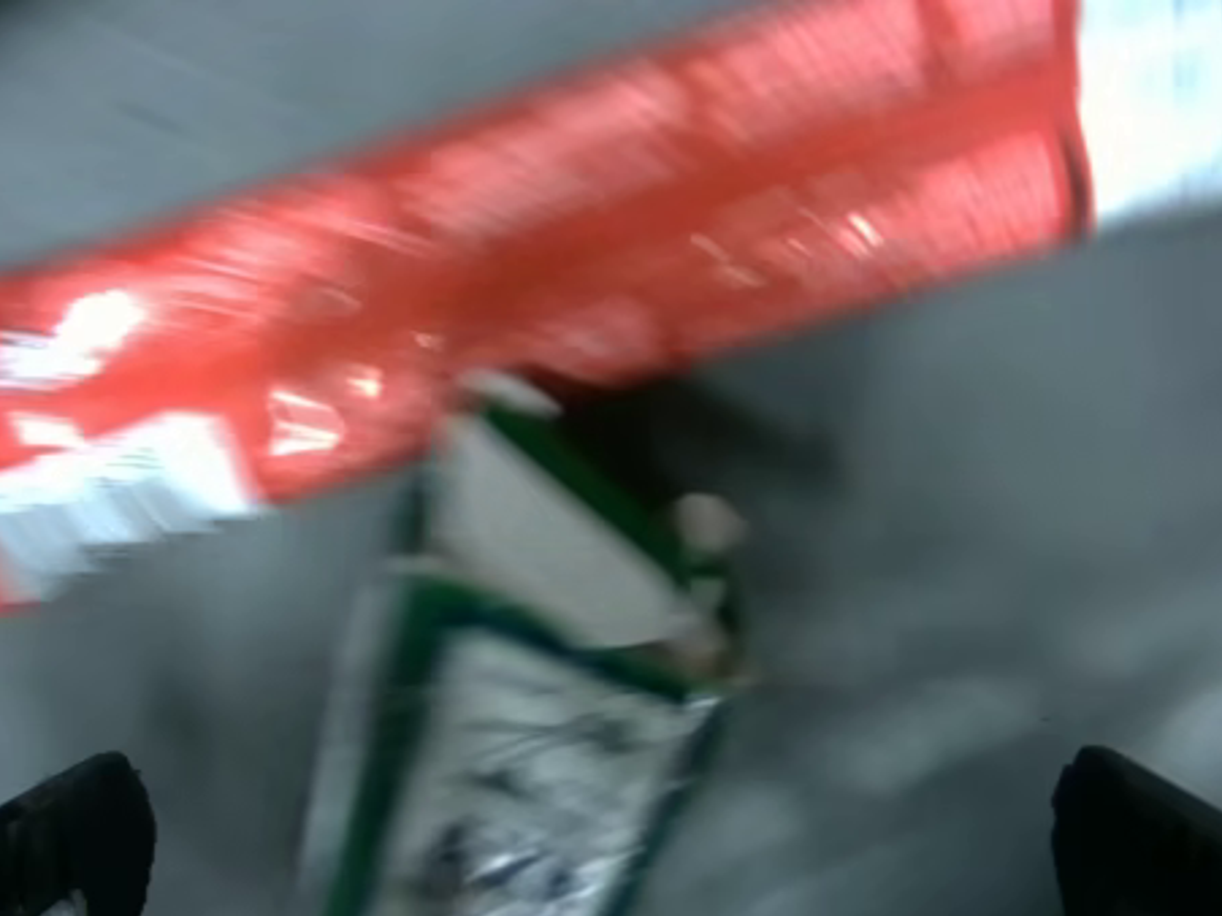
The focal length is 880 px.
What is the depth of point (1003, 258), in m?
0.080
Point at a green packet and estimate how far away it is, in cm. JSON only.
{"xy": [510, 605], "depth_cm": 7.7}
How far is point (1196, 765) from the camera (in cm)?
11.6
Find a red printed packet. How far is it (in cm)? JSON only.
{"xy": [800, 163], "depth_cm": 7.6}
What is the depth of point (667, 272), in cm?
8.0
